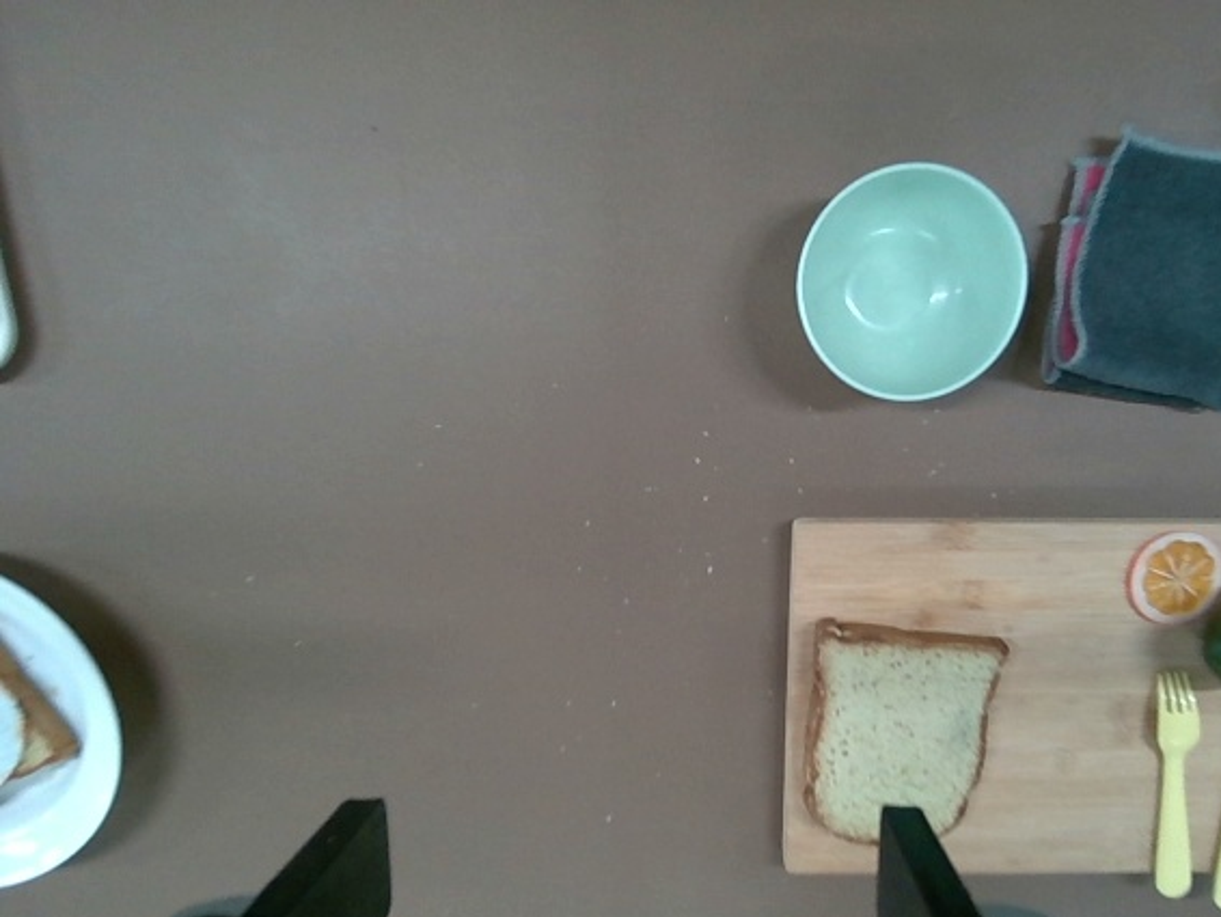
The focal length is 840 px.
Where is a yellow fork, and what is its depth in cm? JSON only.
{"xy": [1176, 706], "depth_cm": 51.4}
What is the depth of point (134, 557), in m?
0.521
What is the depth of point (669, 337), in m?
0.491
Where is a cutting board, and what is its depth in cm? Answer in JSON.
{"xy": [1062, 803], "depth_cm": 53.9}
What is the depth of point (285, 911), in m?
0.113
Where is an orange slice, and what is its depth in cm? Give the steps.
Position in the image: (1176, 570)
Edge pixels: (1176, 531), (1176, 622)
Apparent size = 622 - 531 = 91 px
Real size ≈ 5.7 cm
Depth = focal length * real size / apparent size = 840 * 5.7 / 91 = 52.6 cm
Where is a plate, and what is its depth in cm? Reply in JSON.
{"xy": [55, 808], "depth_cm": 53.0}
